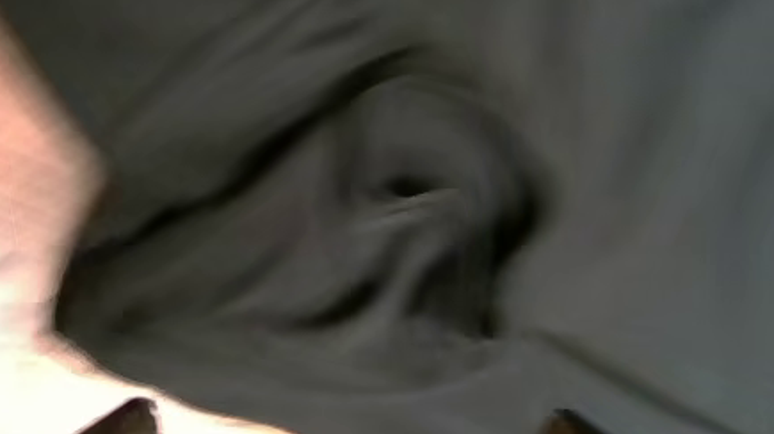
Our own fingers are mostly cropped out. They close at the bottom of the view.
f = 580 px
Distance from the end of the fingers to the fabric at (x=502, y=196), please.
Roughly 190 mm.
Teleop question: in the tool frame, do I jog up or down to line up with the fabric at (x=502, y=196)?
Down.
